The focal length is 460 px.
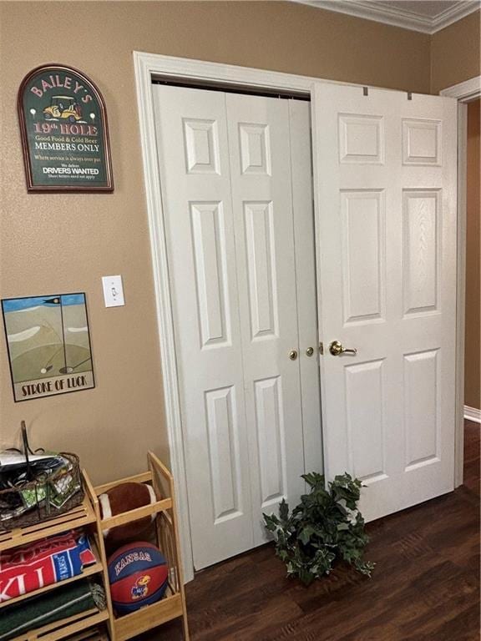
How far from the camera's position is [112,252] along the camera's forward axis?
1739 millimetres

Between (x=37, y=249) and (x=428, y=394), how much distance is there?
1983 millimetres

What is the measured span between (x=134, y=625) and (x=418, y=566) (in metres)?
1.21

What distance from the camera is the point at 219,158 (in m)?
1.88

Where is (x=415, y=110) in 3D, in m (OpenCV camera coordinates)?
(0.83, -0.99, 2.18)

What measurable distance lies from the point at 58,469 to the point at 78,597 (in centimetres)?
42

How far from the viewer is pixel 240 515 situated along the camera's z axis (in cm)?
212

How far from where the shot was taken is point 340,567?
2.03 m

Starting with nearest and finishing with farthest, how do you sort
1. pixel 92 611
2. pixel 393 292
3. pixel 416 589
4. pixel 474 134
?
pixel 92 611, pixel 416 589, pixel 393 292, pixel 474 134

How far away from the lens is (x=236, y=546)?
2.13 m

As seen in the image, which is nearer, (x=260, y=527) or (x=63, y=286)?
(x=63, y=286)

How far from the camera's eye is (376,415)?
2.28m

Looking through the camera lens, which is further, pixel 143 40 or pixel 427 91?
pixel 427 91

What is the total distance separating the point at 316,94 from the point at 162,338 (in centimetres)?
122

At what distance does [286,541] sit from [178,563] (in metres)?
0.59

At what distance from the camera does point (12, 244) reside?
158 cm

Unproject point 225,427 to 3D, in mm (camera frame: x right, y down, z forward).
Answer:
(-68, 474, 2035)

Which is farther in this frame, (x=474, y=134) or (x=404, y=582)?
(x=474, y=134)

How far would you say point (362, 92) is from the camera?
2.05m

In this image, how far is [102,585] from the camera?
160cm

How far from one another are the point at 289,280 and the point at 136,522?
1.19 meters

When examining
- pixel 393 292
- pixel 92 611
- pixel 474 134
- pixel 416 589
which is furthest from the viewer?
pixel 474 134

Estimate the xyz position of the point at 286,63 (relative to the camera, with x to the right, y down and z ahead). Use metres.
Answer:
(0.20, -1.11, 1.99)
